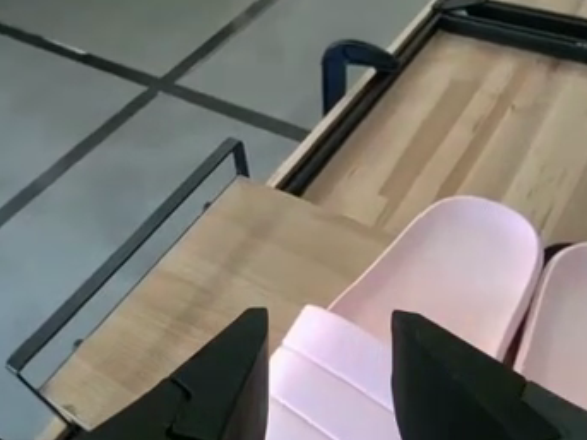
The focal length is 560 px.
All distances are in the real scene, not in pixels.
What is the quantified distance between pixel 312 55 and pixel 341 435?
227.9cm

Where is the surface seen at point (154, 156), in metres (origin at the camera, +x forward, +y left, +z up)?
(2.029, 0.507, 0.229)

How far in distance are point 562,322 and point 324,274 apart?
138mm

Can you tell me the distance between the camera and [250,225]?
38.2cm

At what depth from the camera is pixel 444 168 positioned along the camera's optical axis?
0.616 metres

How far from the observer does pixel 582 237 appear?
537 mm

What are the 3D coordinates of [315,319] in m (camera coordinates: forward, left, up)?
(0.270, -0.011, -0.049)

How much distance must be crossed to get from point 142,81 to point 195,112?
1.125ft

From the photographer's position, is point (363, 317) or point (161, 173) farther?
point (161, 173)

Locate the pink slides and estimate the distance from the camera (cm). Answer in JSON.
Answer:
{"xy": [488, 331], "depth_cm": 28.4}

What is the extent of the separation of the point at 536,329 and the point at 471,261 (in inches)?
2.03

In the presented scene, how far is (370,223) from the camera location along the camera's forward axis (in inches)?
22.47

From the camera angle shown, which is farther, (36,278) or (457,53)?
(36,278)

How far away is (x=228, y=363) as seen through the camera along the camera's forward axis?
7.7cm

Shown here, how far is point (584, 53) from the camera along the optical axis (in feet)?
2.349

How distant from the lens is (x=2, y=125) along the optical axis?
87.77 inches

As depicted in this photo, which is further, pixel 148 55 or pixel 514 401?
pixel 148 55

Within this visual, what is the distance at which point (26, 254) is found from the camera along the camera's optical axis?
1.760 metres
